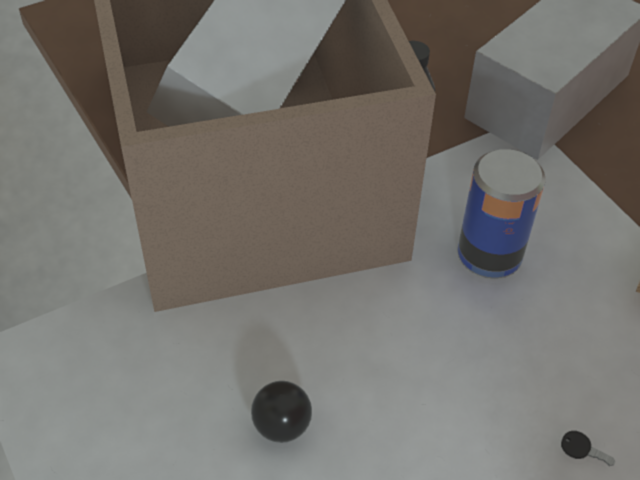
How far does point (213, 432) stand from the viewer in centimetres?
82.0

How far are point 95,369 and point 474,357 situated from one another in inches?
13.76

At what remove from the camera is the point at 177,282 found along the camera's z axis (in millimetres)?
877

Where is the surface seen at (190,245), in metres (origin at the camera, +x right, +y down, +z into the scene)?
(-0.116, 0.005, 0.843)

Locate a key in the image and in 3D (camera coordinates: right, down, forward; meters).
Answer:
[582, 447], at (0.227, 0.179, 0.813)

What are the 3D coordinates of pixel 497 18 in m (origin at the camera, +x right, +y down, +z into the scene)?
(0.229, -0.286, 1.212)

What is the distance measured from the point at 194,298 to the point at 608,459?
40.2 centimetres

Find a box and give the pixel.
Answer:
(551,69)

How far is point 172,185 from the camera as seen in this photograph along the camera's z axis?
2.560ft

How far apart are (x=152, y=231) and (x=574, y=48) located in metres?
0.507

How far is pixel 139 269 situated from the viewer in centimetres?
188.6

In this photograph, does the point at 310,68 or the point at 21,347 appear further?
the point at 310,68

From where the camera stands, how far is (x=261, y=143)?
0.771 meters

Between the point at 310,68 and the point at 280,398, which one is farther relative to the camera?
the point at 310,68

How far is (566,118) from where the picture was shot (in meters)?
1.043

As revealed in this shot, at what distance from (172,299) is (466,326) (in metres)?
0.281

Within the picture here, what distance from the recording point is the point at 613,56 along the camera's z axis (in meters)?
1.053

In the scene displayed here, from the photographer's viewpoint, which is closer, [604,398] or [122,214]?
[604,398]

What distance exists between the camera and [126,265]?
1.892 m
